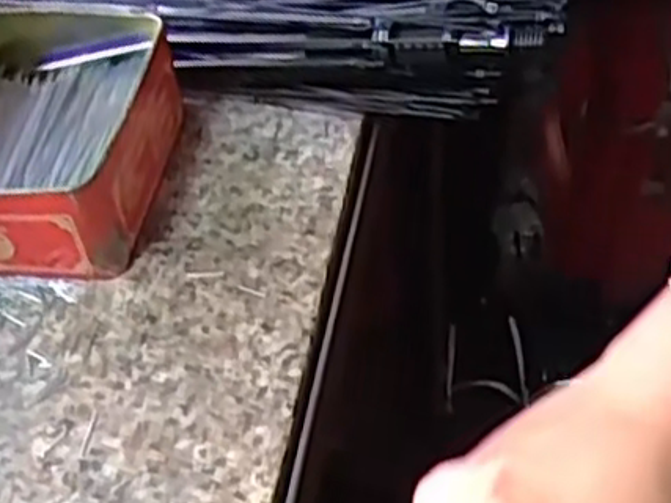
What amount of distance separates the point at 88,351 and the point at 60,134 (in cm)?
11.4

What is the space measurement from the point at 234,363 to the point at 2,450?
0.284 feet

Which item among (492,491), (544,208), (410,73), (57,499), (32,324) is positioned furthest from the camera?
(544,208)

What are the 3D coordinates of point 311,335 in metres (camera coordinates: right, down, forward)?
(-0.009, 0.032, 0.381)

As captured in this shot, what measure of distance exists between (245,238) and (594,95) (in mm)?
1027

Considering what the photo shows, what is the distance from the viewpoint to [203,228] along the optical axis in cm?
42.5

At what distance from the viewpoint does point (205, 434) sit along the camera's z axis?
1.154 feet

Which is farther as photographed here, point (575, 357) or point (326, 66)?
point (575, 357)

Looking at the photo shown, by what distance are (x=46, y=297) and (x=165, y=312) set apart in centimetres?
5.0

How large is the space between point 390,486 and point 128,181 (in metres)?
0.742

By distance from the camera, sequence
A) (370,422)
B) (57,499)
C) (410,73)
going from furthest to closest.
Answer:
(370,422), (410,73), (57,499)

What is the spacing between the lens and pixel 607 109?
1.379 metres

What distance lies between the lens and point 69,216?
38.3cm

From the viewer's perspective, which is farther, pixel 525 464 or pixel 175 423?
pixel 175 423

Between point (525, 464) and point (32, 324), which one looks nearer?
point (525, 464)

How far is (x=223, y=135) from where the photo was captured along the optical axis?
0.466 metres

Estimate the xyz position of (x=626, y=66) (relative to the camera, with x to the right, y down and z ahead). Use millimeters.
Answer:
(376, -239, 1287)

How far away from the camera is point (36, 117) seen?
0.460 metres

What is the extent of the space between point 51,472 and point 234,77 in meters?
0.203

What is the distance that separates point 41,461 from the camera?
1.152 ft

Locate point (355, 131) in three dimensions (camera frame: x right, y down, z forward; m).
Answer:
(0.010, -0.054, 0.458)

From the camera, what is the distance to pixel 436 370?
1025mm

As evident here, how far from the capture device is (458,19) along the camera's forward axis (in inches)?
17.42
